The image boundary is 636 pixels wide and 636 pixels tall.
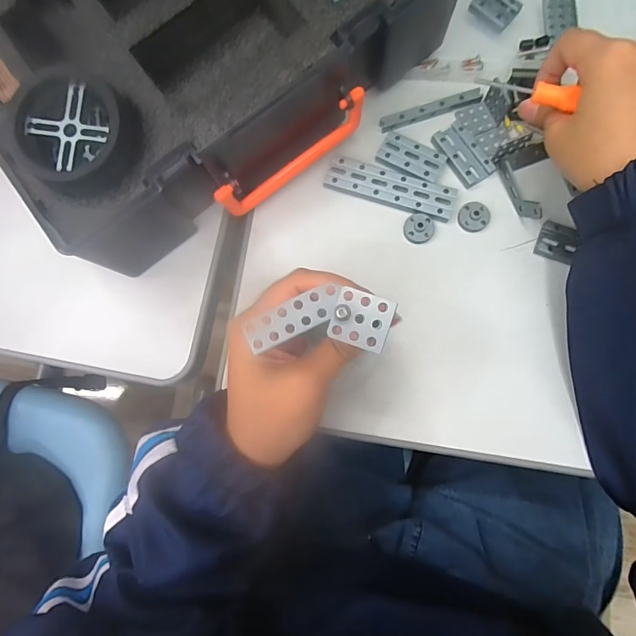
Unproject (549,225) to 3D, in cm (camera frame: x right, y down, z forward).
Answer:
(16.6, -6.6, 28.1)

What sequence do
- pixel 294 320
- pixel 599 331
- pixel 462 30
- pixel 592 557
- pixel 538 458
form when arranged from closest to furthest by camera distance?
pixel 294 320, pixel 599 331, pixel 538 458, pixel 462 30, pixel 592 557

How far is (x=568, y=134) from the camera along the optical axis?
237 millimetres

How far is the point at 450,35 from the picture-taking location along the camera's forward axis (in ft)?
1.006

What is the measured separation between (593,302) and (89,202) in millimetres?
304

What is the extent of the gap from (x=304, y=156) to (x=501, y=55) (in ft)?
0.569

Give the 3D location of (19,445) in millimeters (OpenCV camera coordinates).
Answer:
(-410, 174, 546)

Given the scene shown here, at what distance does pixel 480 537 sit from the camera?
0.383m

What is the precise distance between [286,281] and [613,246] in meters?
0.182

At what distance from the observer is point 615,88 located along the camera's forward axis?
0.702 ft

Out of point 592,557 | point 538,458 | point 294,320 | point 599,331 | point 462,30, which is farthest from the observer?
point 592,557

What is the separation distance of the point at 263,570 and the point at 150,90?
31.0cm

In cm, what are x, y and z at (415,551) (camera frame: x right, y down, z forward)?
(9.5, 22.7, 38.2)

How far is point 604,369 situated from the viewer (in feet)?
0.752

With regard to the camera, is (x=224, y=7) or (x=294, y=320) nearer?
(x=294, y=320)

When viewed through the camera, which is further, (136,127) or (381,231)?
(381,231)

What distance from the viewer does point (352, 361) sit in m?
0.274

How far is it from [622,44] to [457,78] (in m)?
0.109

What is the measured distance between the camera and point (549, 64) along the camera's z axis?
0.874 feet

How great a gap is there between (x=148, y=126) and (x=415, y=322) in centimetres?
21.2

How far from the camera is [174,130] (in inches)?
9.27

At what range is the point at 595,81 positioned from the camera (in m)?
0.222
